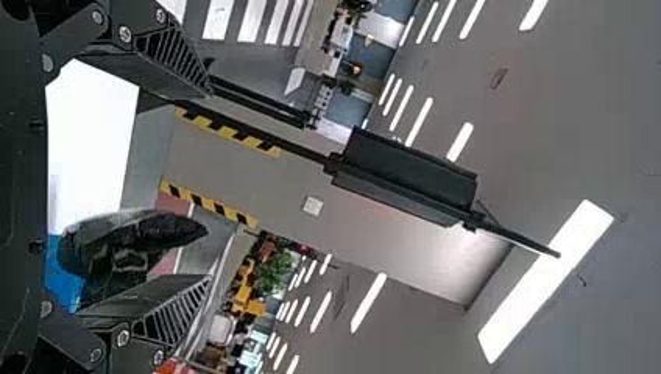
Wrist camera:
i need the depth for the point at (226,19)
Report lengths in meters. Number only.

2.427

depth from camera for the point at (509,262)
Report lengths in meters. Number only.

2.417

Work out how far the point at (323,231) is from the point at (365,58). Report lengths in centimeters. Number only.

826.1

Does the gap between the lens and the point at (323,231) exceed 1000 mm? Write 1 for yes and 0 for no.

1

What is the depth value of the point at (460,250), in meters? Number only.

2.442

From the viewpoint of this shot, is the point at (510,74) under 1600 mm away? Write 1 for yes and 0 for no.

0

